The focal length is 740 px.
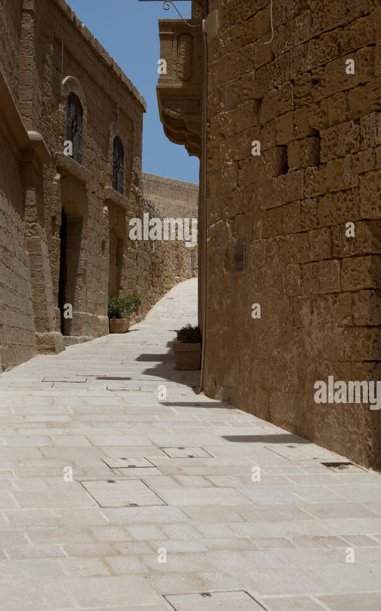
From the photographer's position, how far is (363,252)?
17.5 ft

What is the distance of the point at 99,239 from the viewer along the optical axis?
1746 centimetres

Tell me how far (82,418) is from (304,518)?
2.62 meters

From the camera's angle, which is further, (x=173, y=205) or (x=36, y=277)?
(x=173, y=205)

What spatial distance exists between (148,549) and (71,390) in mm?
4331

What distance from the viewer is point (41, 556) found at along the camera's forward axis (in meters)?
3.33

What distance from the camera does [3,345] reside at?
9.52 meters

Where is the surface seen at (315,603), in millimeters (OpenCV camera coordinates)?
(486, 1162, 2993)

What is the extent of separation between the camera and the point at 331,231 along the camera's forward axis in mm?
5676

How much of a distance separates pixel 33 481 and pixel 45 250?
9027 millimetres

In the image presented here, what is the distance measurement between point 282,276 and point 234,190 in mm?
1287

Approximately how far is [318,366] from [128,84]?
1543 centimetres

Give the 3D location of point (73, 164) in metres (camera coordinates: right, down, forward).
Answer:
(-2.43, -2.93, 15.17)

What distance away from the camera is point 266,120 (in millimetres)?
6603

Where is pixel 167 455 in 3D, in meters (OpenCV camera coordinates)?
(-0.16, 1.02, 5.16)

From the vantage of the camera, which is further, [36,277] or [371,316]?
[36,277]

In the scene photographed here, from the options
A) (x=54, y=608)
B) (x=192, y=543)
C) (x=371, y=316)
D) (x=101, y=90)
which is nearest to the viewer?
(x=54, y=608)

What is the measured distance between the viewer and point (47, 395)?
7272mm

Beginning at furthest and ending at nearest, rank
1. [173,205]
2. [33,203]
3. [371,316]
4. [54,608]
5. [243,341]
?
[173,205]
[33,203]
[243,341]
[371,316]
[54,608]

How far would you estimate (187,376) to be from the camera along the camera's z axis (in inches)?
391

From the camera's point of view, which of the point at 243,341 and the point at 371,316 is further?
the point at 243,341

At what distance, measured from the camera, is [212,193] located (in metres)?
7.69

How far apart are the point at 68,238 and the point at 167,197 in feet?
56.3
